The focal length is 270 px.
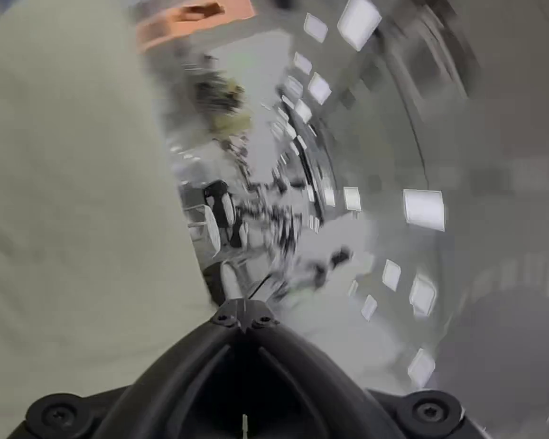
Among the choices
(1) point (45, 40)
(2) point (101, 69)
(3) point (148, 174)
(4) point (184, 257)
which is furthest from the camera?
(4) point (184, 257)

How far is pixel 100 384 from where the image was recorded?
1.017ft

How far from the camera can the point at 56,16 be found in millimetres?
301

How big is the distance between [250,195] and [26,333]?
13.004 feet

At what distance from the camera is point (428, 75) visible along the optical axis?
9.002 feet

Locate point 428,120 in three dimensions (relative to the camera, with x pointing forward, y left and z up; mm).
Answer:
(3166, -2135, 1268)

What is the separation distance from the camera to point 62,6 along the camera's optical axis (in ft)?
1.045

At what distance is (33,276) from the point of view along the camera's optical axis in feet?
0.780

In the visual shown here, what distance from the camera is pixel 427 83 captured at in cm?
284.0

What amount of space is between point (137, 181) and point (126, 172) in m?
0.073

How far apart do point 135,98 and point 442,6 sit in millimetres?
3687

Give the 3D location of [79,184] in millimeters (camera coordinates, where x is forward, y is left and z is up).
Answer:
(378, 332, 52)

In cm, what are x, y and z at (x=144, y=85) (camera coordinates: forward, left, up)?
(86.3, 49.4, 51.1)

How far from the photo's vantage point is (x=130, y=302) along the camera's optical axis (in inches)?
19.22

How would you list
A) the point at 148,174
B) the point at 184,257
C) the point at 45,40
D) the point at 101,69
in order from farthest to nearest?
the point at 184,257 > the point at 148,174 > the point at 101,69 > the point at 45,40

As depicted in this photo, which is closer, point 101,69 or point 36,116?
point 36,116

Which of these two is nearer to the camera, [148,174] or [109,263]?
[109,263]

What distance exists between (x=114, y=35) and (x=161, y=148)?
1.539 feet

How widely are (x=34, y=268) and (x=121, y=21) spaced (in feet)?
3.006

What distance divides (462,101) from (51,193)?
11.470ft

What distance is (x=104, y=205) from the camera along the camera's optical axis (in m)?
0.457

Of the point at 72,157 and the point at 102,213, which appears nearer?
the point at 72,157

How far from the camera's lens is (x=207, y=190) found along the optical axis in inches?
153.94
